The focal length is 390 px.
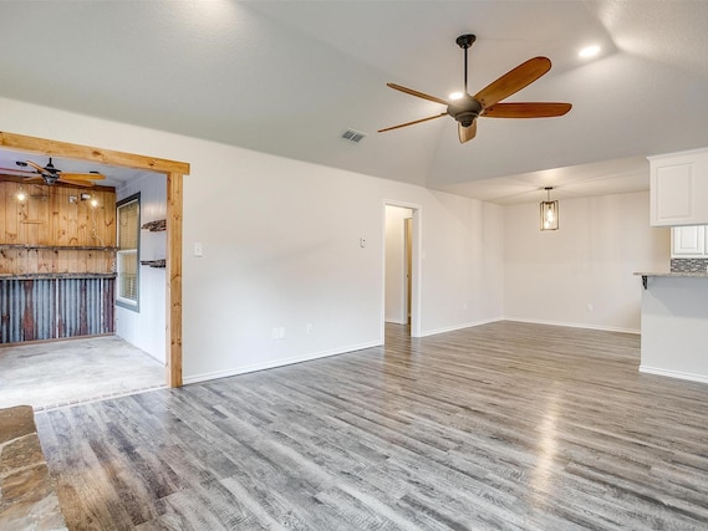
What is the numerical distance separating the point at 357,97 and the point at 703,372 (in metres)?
4.80

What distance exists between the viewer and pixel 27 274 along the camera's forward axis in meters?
5.92

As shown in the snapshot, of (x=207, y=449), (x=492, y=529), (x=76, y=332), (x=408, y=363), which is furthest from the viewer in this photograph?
(x=76, y=332)

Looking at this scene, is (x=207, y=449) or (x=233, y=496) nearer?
(x=233, y=496)

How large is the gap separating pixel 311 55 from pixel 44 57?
204 centimetres

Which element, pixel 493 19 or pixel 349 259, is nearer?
pixel 493 19

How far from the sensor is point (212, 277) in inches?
163

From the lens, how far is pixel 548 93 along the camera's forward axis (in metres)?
4.15

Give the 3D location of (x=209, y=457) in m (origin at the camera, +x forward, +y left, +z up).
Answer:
(2.50, 0.94, -1.25)

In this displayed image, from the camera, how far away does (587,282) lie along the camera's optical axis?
7826 mm

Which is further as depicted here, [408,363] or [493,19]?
[408,363]

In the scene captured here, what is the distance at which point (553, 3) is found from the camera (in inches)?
118

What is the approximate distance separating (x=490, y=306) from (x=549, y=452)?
6179 mm

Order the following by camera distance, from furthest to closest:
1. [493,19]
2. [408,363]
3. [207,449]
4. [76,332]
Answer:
1. [76,332]
2. [408,363]
3. [493,19]
4. [207,449]

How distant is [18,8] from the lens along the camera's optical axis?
95.7 inches

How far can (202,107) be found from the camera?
3.65 meters

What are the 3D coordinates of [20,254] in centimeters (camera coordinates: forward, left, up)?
(594, 530, 18)

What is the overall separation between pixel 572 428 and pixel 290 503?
2.26 metres

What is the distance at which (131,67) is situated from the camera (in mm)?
3048

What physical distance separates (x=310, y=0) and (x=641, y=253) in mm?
7216

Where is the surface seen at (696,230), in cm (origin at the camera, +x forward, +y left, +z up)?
(560, -472, 48)

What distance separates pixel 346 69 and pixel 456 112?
1.28 metres

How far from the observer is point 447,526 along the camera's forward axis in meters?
1.89
